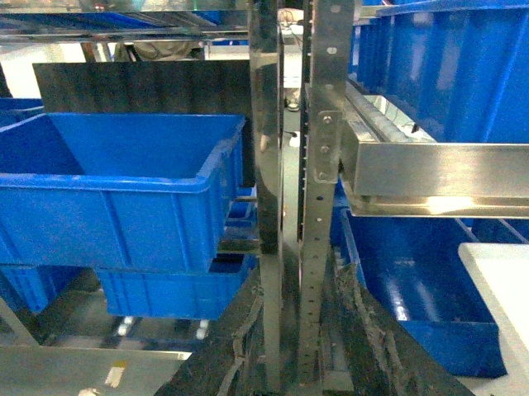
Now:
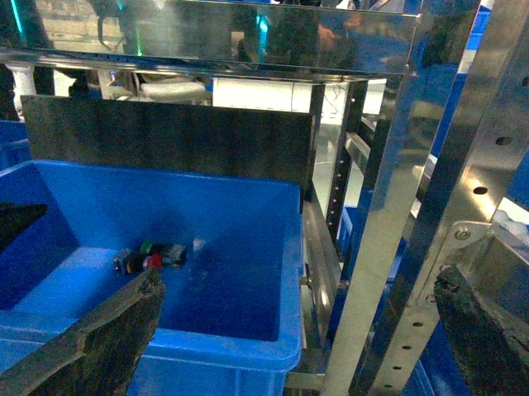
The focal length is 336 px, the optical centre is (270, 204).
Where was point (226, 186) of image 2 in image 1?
[190, 122]
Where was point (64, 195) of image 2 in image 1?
[71, 139]
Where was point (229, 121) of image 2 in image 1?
[187, 71]
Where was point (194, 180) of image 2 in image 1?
[166, 118]
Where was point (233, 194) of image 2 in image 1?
[196, 127]
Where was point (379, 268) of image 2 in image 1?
[271, 146]
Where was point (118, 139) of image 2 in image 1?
[107, 92]
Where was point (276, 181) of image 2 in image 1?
[227, 114]
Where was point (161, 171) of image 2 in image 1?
[141, 114]
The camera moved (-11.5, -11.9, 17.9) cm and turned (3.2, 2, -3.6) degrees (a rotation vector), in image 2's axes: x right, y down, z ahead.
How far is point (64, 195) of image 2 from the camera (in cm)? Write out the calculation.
In image 1: (71, 139)
Lens distortion: small
Without the rotation = (71, 139) rotated by (-3.2, -2, 3.6) degrees = (61, 144)
Disparity in y = 144 - 195 = -51 px
Pixels from centre = 144 - 204 = -60 px
Depth = (focal length * move down - pixels from centre * move ahead) / disparity = (336 * (-11.9) - (-60) * 17.9) / (-51) = (-3998.4 - (-1074)) / (-51) = -2924.4 / (-51) = 57.3 cm
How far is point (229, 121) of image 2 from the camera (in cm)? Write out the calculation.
In image 1: (187, 71)
Lens distortion: small
Without the rotation = (187, 71) rotated by (-3.2, -2, 3.6) degrees = (184, 86)
Disparity in x = 184 - 229 = -45 px
Pixels from centre = 184 - 270 = -86 px
Depth = (focal length * move right - pixels from centre * move ahead) / disparity = (336 * (-11.5) - (-86) * 17.9) / (-45) = (-3864 - (-1539.4)) / (-45) = -2324.6 / (-45) = 51.7 cm
